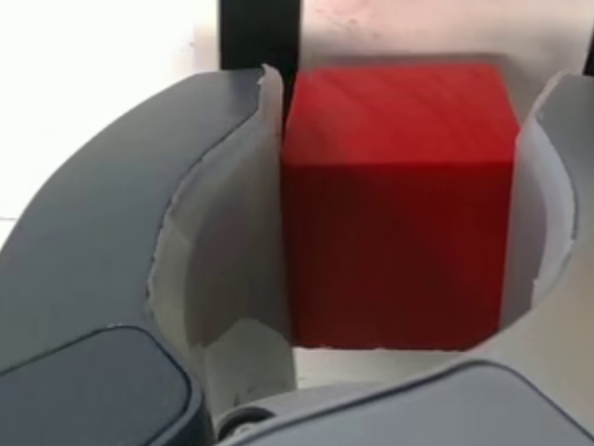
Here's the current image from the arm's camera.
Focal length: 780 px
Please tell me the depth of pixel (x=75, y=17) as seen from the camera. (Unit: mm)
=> 168 millimetres
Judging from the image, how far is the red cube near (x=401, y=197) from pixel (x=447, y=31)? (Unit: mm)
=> 57 millimetres
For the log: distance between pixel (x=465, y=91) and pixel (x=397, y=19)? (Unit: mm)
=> 28 millimetres
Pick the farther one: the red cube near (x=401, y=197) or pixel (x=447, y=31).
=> pixel (x=447, y=31)
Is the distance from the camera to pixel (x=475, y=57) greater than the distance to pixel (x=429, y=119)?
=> yep
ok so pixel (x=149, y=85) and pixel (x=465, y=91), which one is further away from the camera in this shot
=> pixel (x=149, y=85)
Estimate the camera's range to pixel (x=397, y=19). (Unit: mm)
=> 163 millimetres
